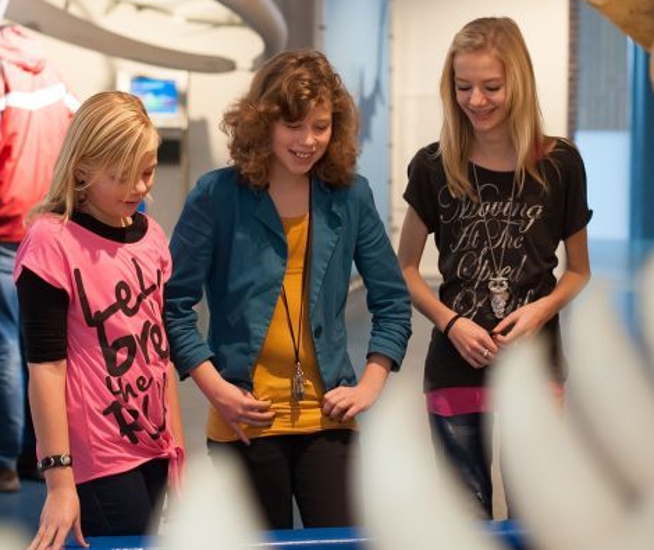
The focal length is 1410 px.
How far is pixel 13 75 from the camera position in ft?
14.4

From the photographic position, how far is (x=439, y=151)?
283 centimetres

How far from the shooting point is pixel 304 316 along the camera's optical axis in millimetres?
2615

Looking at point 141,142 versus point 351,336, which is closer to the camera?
point 141,142

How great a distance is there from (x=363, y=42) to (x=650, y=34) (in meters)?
9.44

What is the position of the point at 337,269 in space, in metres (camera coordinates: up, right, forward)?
(0.01, 0.02, 2.64)

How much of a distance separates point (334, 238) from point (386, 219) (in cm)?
927

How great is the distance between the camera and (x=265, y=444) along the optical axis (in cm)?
258

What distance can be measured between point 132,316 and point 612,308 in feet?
6.03

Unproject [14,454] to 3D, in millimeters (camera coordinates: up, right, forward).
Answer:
(-592, -1032, 4689)

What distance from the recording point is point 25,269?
237cm

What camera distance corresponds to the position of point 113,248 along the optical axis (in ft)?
8.07

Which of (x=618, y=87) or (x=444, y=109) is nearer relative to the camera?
(x=444, y=109)

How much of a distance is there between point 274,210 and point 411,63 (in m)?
9.39

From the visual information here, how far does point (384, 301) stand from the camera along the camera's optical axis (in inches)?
107

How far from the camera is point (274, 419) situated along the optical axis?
8.43 ft

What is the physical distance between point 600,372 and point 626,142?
15.3m

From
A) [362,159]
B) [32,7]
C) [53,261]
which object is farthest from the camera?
[362,159]

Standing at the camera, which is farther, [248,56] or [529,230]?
[248,56]

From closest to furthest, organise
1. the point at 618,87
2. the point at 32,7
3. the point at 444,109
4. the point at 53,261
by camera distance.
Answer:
the point at 53,261 < the point at 444,109 < the point at 32,7 < the point at 618,87

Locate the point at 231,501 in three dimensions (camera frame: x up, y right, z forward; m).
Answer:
(-0.07, -0.03, 0.47)

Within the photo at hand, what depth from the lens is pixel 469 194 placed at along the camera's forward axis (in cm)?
272

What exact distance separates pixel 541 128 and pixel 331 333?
1.89 ft
